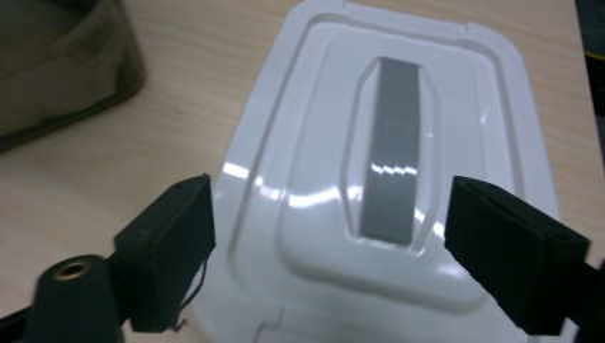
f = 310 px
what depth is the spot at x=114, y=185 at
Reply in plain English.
The camera is 161 millimeters from the spot at x=114, y=185.
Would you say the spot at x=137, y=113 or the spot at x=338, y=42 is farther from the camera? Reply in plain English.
The spot at x=338, y=42, I'd say.
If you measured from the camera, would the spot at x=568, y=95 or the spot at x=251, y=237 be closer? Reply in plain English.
Going with the spot at x=251, y=237.
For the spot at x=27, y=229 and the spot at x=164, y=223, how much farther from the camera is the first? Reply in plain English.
79 millimeters.
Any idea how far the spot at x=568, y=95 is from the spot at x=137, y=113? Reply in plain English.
It comes to 284 millimeters.
